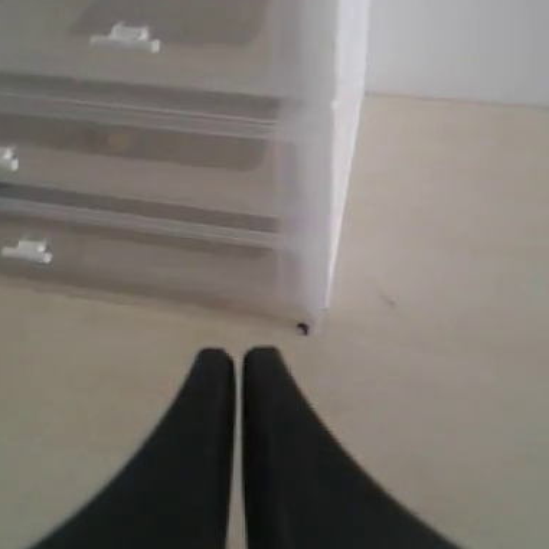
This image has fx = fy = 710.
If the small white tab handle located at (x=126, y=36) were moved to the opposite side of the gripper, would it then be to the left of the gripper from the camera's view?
no
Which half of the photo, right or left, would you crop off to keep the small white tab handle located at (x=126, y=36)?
right
